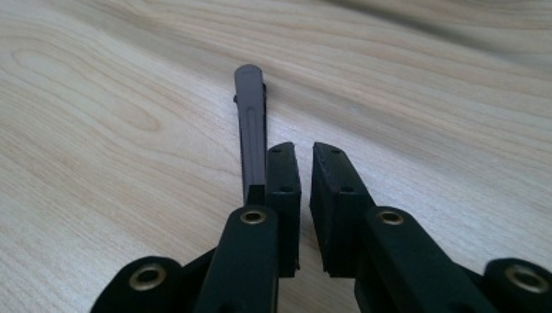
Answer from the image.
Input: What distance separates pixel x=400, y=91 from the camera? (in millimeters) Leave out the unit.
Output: 139
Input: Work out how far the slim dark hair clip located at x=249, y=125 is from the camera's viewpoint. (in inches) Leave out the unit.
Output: 5.1
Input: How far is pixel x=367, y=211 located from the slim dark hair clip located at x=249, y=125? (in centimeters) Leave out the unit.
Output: 6.9
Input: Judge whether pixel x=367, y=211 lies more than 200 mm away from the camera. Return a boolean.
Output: False
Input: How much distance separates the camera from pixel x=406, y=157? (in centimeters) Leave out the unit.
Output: 12.4
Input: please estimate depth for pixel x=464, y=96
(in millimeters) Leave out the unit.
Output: 136
